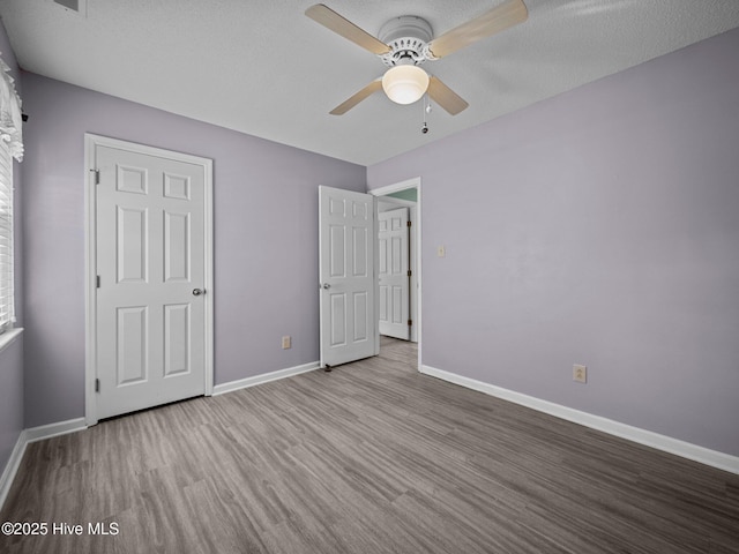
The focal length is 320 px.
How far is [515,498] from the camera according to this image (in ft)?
5.28

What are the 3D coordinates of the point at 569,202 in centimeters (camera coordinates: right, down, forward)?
(154, -57, 245)

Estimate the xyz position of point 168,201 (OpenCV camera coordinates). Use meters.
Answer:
(-1.69, -0.63, 2.68)

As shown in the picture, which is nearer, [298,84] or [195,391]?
[298,84]

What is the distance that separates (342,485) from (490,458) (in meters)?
0.91

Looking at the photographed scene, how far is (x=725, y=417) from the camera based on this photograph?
6.05ft

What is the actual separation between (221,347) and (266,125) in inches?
83.5

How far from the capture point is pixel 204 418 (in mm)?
2484

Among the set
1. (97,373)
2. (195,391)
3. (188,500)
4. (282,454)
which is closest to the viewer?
(188,500)

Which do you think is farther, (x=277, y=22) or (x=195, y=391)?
(x=195, y=391)

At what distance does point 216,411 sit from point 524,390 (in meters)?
2.58

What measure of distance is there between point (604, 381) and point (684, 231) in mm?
1109

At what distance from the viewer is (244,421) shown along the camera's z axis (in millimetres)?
2434

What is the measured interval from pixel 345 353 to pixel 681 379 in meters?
2.90

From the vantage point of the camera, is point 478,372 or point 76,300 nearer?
point 76,300

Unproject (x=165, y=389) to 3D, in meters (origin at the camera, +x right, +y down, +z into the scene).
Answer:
(-1.71, 0.95, 2.68)

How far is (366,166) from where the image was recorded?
13.9 feet

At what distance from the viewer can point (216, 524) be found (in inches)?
57.2

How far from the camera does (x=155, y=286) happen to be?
2.62 m

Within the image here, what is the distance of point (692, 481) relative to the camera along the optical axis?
1730 millimetres

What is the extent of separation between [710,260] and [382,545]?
2.38 m

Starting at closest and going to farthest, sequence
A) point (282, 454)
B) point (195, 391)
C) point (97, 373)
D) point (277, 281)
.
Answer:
point (282, 454) → point (97, 373) → point (195, 391) → point (277, 281)

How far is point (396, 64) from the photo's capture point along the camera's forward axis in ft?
6.31
